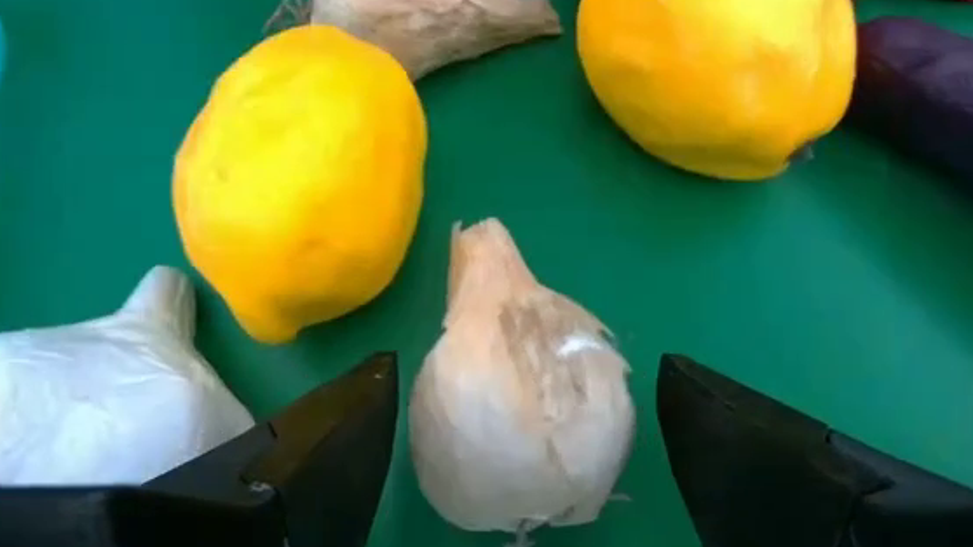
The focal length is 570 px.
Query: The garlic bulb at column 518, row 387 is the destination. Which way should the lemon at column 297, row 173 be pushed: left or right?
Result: right
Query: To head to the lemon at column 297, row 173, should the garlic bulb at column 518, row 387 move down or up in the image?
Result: up
